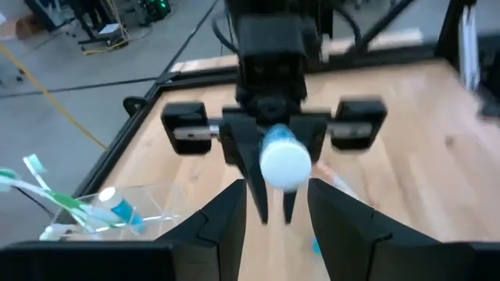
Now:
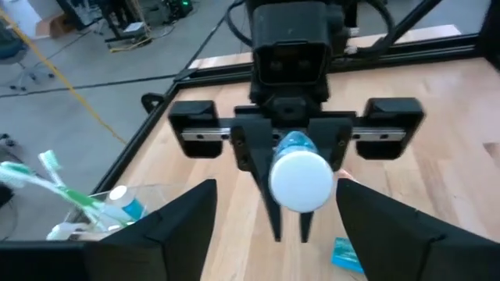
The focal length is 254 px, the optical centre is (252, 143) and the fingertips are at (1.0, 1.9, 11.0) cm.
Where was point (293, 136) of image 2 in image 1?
[277, 130]
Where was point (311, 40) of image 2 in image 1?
[289, 49]
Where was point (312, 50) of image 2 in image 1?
[290, 56]
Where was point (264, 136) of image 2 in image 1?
[250, 133]
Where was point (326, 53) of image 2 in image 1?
[302, 60]
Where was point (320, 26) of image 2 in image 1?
[296, 37]
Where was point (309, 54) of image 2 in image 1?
[288, 59]
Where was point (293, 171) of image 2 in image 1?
[280, 159]
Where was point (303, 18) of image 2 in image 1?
[282, 30]
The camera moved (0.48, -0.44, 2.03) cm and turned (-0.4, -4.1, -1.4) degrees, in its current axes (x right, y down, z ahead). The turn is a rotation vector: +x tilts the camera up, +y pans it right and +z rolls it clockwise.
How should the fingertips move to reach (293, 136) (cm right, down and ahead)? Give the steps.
Match in image 1: (277, 130)
Lens distortion: small
Corrected for the turn = (277, 130) rotated by (0.4, 4.1, 1.4) degrees = (296, 129)
Disparity in y = 129 - 136 = -7 px, too small to triangulate
Depth by eye: about 12.7 cm
Right of the camera = (x - centre x) * depth / focal length = (293 - 252) * 12.7 / 254 = 2.0 cm
Down from the camera = (y - centre y) * depth / focal length = (136 - 143) * 12.7 / 254 = -0.3 cm
From the fingertips = (right, down, depth) - fingertips = (2.0, -0.3, 12.7) - (1.0, 1.9, 11.0) = (1.0, -2.2, 1.7) cm
Between the fingers? no
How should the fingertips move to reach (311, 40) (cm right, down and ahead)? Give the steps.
Match in image 1: (289, 49)
Lens distortion: small
Corrected for the turn = (289, 49) rotated by (0.4, 4.1, 1.4) degrees = (310, 47)
Disparity in y = 47 - 40 = 7 px, too small to triangulate
Depth by eye: about 15.3 cm
Right of the camera = (x - centre x) * depth / focal length = (311 - 252) * 15.3 / 254 = 3.6 cm
Down from the camera = (y - centre y) * depth / focal length = (40 - 143) * 15.3 / 254 = -6.2 cm
From the fingertips = (right, down, depth) - fingertips = (3.6, -6.2, 15.3) - (1.0, 1.9, 11.0) = (2.6, -8.1, 4.3) cm
Between the fingers? no
